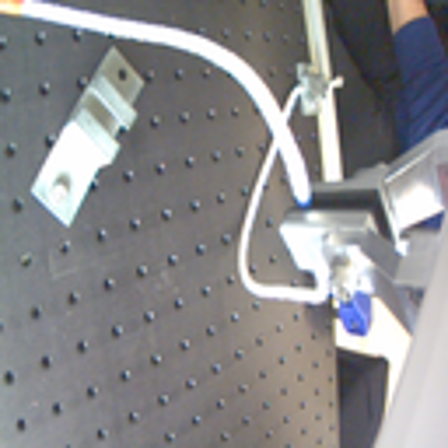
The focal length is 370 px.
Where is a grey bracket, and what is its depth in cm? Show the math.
Position in the image: (89, 145)
Edge pixels: (69, 125), (118, 152)
Size in pixels = sqrt((118 - 69)**2 + (152 - 125)**2) = 56 px
Actual size ~ 3.2 cm
Depth = focal length * actual size / size in pixels = 370 * 3.2 / 56 = 21.1 cm
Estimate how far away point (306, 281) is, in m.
0.369
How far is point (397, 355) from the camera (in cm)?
87.1
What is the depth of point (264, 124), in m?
0.330
